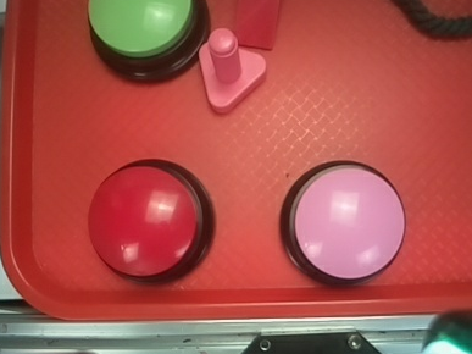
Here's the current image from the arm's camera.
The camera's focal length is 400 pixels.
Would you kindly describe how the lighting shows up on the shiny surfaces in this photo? The overhead lighting leaves bright reflections on the shiny domes and the textured surface.
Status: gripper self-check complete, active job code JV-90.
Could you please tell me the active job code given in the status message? The active job code is JV-90.
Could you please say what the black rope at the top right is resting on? The black rope is resting on the red tray.
Before I do anything, I need to know how wide the pink button seen at (348, 222) is. Report lengths in mm. 73
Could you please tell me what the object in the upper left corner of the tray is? A green push button
